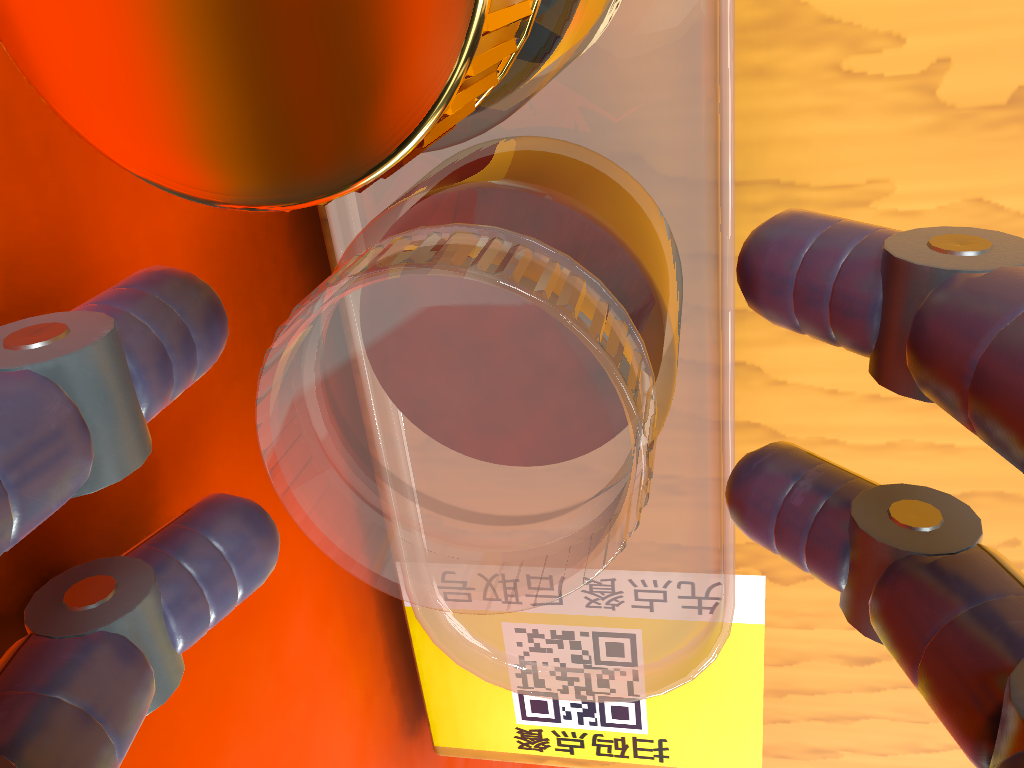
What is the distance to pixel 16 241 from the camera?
0.14 meters

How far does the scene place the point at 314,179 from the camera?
3.33 inches

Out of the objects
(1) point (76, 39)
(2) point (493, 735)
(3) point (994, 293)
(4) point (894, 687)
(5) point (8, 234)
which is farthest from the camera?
(2) point (493, 735)

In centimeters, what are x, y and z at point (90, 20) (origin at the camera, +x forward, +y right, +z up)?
(8.2, -4.0, 3.4)

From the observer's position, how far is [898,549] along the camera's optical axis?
0.13 m

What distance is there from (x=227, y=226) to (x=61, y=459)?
0.10m

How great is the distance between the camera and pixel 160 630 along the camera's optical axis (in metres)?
0.14

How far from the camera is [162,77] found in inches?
3.27

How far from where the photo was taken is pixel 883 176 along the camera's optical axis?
19.0 cm

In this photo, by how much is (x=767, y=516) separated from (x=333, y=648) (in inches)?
5.72

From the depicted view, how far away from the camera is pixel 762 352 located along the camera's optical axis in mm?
214

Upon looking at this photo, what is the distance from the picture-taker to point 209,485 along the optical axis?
0.617ft

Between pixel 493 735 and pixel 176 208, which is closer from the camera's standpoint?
pixel 176 208

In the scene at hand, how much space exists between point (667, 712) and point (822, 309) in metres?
0.19

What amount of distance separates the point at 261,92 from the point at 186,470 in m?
0.12

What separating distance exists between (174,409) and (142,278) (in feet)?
0.16

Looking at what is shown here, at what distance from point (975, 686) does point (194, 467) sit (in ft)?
0.48

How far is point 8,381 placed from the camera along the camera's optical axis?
0.336 ft

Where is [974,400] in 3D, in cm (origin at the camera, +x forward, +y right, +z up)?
(10.1, 5.4, -0.2)

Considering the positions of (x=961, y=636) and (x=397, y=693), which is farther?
(x=397, y=693)

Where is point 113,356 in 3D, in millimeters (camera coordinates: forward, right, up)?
(114, -52, 4)

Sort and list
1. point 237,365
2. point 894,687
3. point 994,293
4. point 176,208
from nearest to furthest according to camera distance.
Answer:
1. point 994,293
2. point 176,208
3. point 237,365
4. point 894,687

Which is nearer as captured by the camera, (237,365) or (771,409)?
(237,365)
